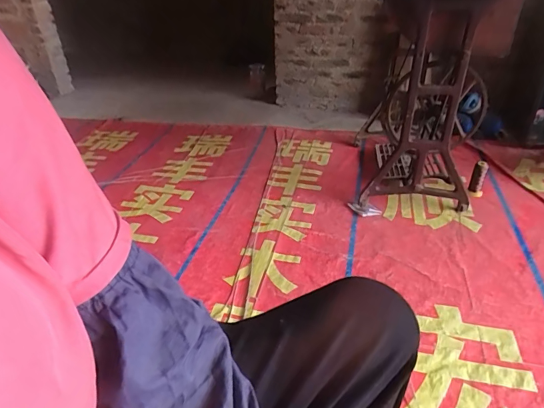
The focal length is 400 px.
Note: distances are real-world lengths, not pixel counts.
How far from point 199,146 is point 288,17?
1.146 metres

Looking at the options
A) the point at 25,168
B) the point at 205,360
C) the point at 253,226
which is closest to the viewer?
the point at 25,168

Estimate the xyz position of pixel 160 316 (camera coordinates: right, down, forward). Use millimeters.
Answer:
(-78, 79, 280)

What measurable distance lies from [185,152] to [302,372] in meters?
1.788

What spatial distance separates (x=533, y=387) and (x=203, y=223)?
1.071 metres

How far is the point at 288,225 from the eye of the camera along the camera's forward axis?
1.407 m

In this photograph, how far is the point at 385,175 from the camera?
1.590 meters

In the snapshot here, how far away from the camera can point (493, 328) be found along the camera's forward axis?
1011mm

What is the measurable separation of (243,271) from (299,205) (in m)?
0.416

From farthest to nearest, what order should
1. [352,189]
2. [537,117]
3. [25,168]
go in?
1. [537,117]
2. [352,189]
3. [25,168]

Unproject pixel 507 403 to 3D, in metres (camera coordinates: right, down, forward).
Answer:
(0.490, 0.416, 0.833)

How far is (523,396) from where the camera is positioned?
2.785 ft

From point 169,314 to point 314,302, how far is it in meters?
0.188

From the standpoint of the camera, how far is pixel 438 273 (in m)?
1.171

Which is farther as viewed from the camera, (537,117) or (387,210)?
(537,117)

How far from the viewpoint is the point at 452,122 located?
1302 millimetres

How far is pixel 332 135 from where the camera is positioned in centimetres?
211.1

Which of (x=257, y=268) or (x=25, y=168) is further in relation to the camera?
(x=257, y=268)

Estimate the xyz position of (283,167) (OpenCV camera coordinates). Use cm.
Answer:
(5.0, -16.7, 180.6)

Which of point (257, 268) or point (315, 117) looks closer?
point (257, 268)

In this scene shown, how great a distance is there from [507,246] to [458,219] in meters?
0.177

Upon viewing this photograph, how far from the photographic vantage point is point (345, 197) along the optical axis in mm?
1620

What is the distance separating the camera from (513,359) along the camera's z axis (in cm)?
92.4
